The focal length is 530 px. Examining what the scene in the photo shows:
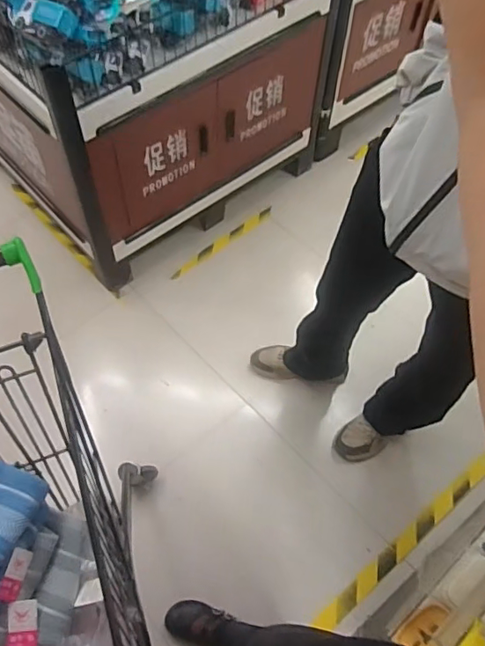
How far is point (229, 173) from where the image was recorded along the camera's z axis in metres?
1.840

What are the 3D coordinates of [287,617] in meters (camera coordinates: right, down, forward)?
(0.112, 0.739, 1.292)

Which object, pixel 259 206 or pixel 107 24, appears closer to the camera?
pixel 107 24

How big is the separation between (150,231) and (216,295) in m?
0.357

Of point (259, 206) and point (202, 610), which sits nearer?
point (202, 610)

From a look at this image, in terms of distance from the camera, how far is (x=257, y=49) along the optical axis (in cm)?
162.0

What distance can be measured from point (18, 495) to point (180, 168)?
3.981 feet

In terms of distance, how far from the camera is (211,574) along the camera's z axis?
1343mm

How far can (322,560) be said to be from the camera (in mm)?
1362

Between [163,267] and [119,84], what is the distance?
65.2 cm

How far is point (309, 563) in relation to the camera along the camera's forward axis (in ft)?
4.467

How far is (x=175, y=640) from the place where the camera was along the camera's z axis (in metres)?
1.226

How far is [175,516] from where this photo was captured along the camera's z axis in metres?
1.393

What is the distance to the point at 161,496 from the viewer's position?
4.604 ft

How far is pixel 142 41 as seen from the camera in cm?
135.3

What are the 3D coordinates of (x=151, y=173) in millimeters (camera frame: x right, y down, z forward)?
(-274, -441, 1603)

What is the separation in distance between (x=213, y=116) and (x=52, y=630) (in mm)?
1437

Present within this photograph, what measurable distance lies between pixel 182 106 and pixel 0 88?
54.8 cm

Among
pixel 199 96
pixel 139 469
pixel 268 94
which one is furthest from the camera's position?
pixel 268 94

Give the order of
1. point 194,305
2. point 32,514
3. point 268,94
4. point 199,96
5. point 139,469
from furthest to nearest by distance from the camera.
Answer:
point 194,305 > point 268,94 > point 199,96 > point 139,469 > point 32,514

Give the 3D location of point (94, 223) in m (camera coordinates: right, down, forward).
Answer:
(-0.449, -0.297, 1.591)

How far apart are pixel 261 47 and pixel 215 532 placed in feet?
4.553

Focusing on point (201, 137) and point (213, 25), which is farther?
point (201, 137)
